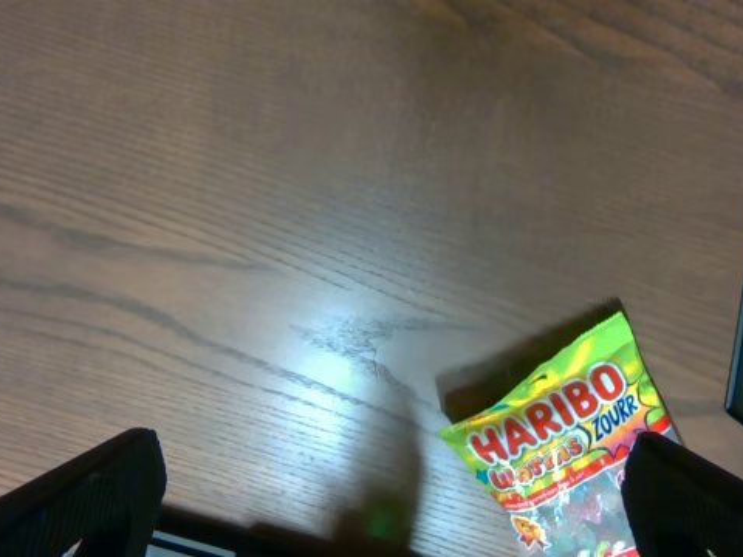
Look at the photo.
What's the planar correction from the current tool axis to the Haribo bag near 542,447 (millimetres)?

Move the gripper 100 millimetres to the right and 169 millimetres down.

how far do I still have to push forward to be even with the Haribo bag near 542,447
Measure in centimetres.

17 centimetres forward.

